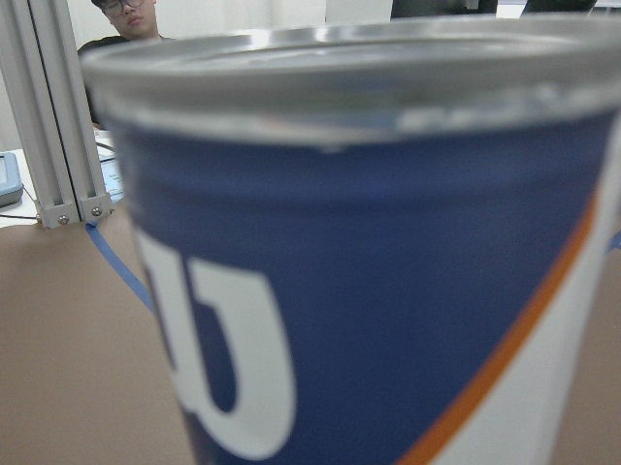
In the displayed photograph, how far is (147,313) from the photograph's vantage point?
0.345 m

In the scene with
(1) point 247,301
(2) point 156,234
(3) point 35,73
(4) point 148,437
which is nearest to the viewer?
(1) point 247,301

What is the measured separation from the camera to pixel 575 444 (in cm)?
24.8

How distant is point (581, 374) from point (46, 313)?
38.5 centimetres

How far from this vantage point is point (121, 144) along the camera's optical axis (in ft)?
0.571

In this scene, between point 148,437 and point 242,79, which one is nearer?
point 242,79

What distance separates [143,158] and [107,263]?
0.281m

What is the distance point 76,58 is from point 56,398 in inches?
12.02

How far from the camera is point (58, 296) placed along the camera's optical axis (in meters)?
0.363

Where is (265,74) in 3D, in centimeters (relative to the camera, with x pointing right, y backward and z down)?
(-1.5, -14.9, -5.3)

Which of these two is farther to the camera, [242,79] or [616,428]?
[616,428]

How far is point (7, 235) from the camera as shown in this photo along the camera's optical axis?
0.447 metres

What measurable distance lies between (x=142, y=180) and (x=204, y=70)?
4.6cm

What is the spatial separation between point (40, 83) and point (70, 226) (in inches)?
5.51

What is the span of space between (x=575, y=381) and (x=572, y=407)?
0.025 meters

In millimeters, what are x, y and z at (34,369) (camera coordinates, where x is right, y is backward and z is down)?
(-180, -293, 88)

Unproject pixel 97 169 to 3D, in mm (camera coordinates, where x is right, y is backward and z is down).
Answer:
(-219, -462, -67)

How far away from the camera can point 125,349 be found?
31.1 cm

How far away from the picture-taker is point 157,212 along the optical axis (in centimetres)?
16.3

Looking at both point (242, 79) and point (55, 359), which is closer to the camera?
point (242, 79)

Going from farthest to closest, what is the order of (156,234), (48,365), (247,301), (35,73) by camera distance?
(35,73) → (48,365) → (156,234) → (247,301)

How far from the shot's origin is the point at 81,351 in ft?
1.013

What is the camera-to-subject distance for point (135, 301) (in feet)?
1.178
